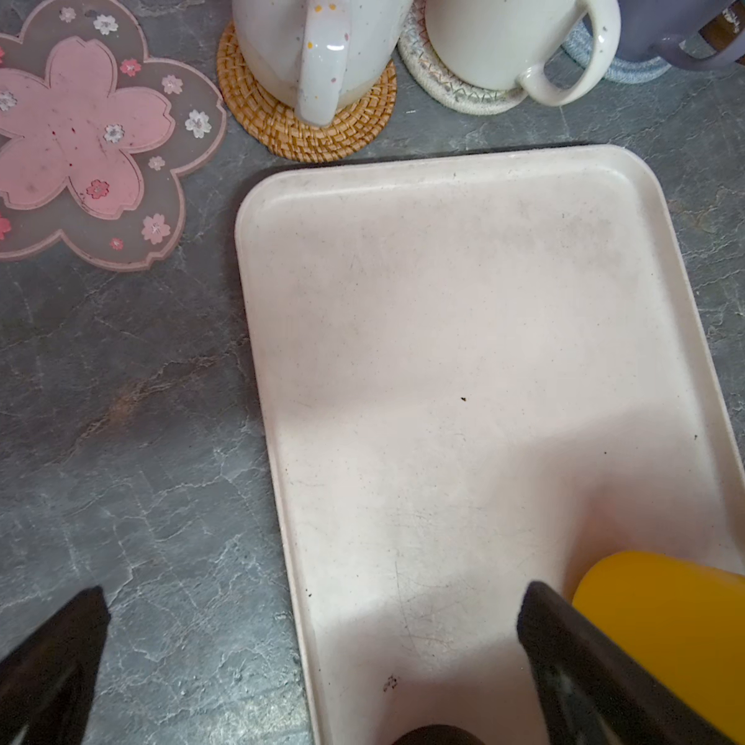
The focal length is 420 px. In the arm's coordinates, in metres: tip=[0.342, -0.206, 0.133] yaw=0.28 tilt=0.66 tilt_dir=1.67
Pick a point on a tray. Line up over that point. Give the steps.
Tray: at (498, 428)
Going straight down, the gripper lands at: (273, 523)
Error right in the picture ≈ 0.125 m
Error up in the picture ≈ 0.045 m
Picture right, in the arm's axes = (cos(yaw), sin(yaw)) = (cos(0.28), sin(0.28)) = (0.961, 0.276)
Picture up, in the arm's axes = (-sin(yaw), cos(yaw)) = (-0.276, 0.961)
Move = error right · picture right + error up · picture up = 0.125 · (0.961, 0.276) + 0.045 · (-0.276, 0.961) = (0.108, 0.078) m
Goal = tip + move = (0.342, -0.206) + (0.108, 0.078) = (0.450, -0.128) m
Distance to move = √(0.108² + 0.078²) = 0.133 m
Lined up before moving (within 0.02 m)? 0.133 ≥ 0.02, so no
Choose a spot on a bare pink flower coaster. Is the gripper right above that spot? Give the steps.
Bare pink flower coaster: at (76, 122)
Going straight down, the gripper lands at: (273, 523)
Error right in the picture ≈ -0.110 m
Error up in the picture ≈ 0.197 m
Picture right, in the arm's axes = (cos(yaw), sin(yaw)) = (cos(0.28), sin(0.28)) = (0.961, 0.276)
Picture up, in the arm's axes = (-sin(yaw), cos(yaw)) = (-0.276, 0.961)
Move = error right · picture right + error up · picture up = -0.110 · (0.961, 0.276) + 0.197 · (-0.276, 0.961) = (-0.160, 0.159) m
Goal = tip + move = (0.342, -0.206) + (-0.160, 0.159) = (0.182, -0.047) m
Distance to move = √((-0.160)² + 0.159²) = 0.226 m
Lined up (within 0.02 m)? 0.226 ≥ 0.02, so no
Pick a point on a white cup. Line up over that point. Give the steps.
White cup: at (493, 40)
Going straight down, the gripper lands at: (273, 523)
Error right in the picture ≈ 0.112 m
Error up in the picture ≈ 0.238 m
Picture right, in the arm's axes = (cos(yaw), sin(yaw)) = (cos(0.28), sin(0.28)) = (0.961, 0.276)
Picture up, in the arm's axes = (-sin(yaw), cos(yaw)) = (-0.276, 0.961)
Move = error right · picture right + error up · picture up = 0.112 · (0.961, 0.276) + 0.238 · (-0.276, 0.961) = (0.042, 0.260) m
Goal = tip + move = (0.342, -0.206) + (0.042, 0.260) = (0.384, 0.054) m
Distance to move = √(0.042² + 0.260²) = 0.263 m
Lined up before moving (within 0.02 m)? 0.263 ≥ 0.02, so no
